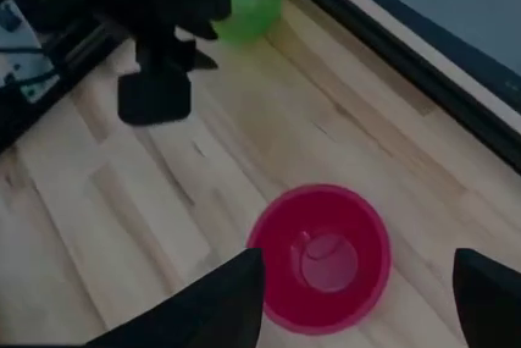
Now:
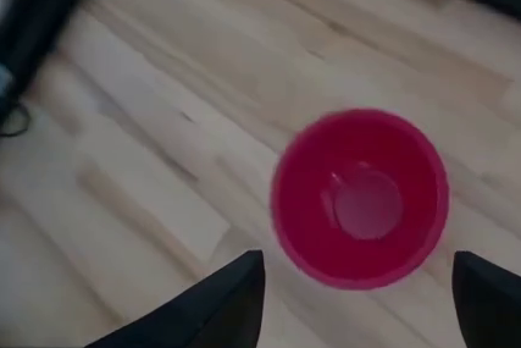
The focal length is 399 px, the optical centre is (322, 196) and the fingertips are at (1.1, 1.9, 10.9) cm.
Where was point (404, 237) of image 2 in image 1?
[351, 297]
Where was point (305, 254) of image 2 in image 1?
[268, 295]
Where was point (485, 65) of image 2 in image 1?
[448, 171]
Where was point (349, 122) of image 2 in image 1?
[327, 196]
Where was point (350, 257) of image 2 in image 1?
[304, 304]
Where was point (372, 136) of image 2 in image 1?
[343, 210]
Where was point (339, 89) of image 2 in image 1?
[331, 161]
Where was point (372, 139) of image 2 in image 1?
[343, 213]
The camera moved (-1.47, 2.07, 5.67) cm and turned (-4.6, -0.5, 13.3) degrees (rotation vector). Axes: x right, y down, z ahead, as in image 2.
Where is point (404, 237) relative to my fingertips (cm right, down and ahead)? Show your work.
Same point in image 1: (351, 297)
Lens distortion: small
Corrected for the turn = (351, 297) rotated by (4.6, 0.5, -13.3) degrees = (372, 254)
Parallax in x = 372 − 404 = -32 px
Pixels from centre = 372 − 322 = 50 px
Depth = (focal length × move right − pixels from centre × move ahead) ÷ parallax = (399 × (-1.47) − 50 × 5.67) ÷ (-32) = (-586.53 − 283.5) ÷ (-32) = -870.03 ÷ (-32) = 27.2 cm
Right of the camera = (x − centre x) × depth ÷ focal length = (404 − 322) × 27.2 ÷ 399 = 5.6 cm
Down from the camera = (y − centre y) × depth ÷ focal length = (237 − 196) × 27.2 ÷ 399 = 2.8 cm
From the fingertips = (right, down, depth) − fingertips = (5.6, 2.8, 27.2) − (1.1, 1.9, 10.9) = (4.5, 0.9, 16.3) cm
Between the fingers? no
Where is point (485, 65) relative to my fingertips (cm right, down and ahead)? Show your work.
Same point in image 1: (448, 171)
Lens distortion: small
Corrected for the turn = (448, 171) rotated by (4.6, 0.5, -13.3) degrees = (440, 110)
Parallax in x = 440 − 485 = -45 px
Pixels from centre = 440 − 322 = 118 px
Depth = (focal length × move right − pixels from centre × move ahead) ÷ parallax = (399 × (-1.47) − 118 × 5.67) ÷ (-45) = (-586.53 − 669.06) ÷ (-45) = -1255.59 ÷ (-45) = 27.9 cm
Right of the camera = (x − centre x) × depth ÷ focal length = (485 − 322) × 27.9 ÷ 399 = 11.4 cm
Down from the camera = (y − centre y) × depth ÷ focal length = (65 − 196) × 27.9 ÷ 399 = -9.2 cm
From the fingertips = (right, down, depth) − fingertips = (11.4, -9.2, 27.9) − (1.1, 1.9, 10.9) = (10.3, -11.1, 17.0) cm
Between the fingers? no
